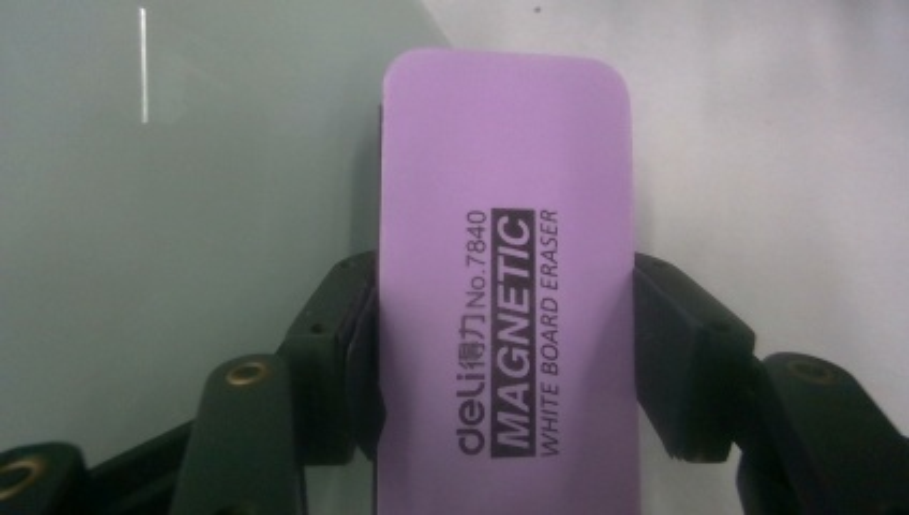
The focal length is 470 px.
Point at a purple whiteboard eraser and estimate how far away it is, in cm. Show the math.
Position in the image: (509, 440)
Opposite edges: (380, 282), (631, 282)
Size in the image = 631 - 380 = 251 px
Physical size ≈ 4.3 cm
Depth = focal length * physical size / size in the image = 470 * 4.3 / 251 = 8.1 cm
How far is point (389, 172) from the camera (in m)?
0.078
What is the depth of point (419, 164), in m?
0.079
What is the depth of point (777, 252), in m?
0.145
